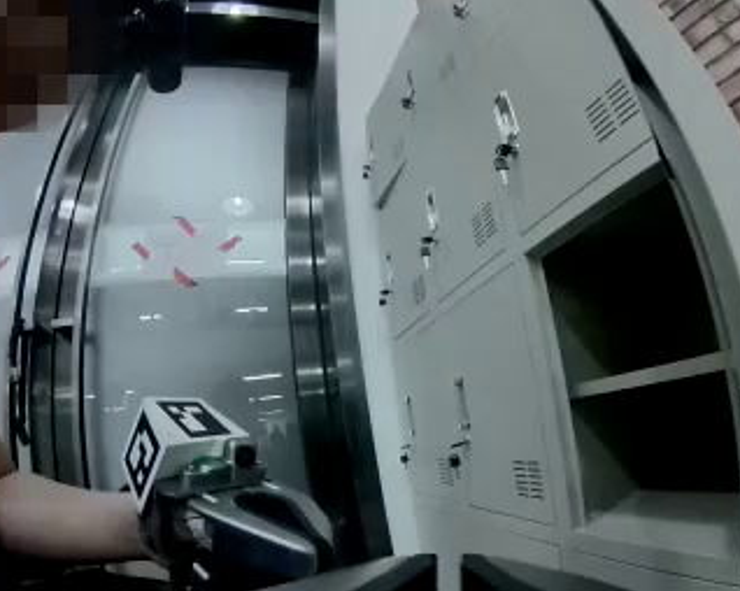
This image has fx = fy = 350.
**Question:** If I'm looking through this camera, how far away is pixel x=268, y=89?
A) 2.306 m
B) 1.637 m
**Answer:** B

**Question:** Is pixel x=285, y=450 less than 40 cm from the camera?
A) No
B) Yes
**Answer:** A

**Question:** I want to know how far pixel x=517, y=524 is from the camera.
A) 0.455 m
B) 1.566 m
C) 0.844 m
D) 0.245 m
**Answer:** A

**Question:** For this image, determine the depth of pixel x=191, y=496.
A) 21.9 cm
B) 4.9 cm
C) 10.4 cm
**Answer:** A

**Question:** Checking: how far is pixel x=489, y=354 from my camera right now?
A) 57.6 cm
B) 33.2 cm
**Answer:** A

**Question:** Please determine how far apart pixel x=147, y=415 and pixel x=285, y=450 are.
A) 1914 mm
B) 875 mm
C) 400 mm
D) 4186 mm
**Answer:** B

